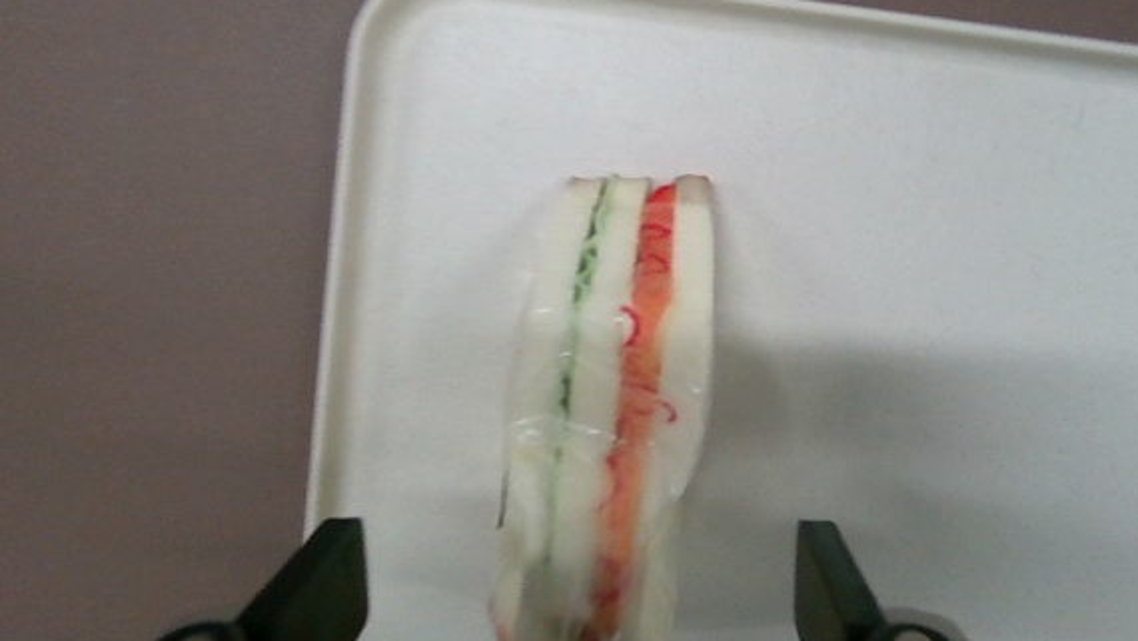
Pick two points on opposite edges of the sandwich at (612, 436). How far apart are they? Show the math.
Real size ≈ 4.8 cm
Opposite edges: (507, 427), (700, 444)
Size in pixels = √((700 − 507)² + (444 − 427)²) = 194 px
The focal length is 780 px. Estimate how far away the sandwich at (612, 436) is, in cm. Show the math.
Depth = focal length × real size / size in pixels = 780 × 4.8 / 194 = 19.3 cm
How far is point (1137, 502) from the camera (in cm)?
25.8
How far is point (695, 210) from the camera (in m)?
0.23
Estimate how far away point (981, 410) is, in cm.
25.7
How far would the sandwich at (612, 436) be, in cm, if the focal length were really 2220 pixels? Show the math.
Depth = focal length × real size / size in pixels = 2220 × 4.8 / 194 = 54.9 cm
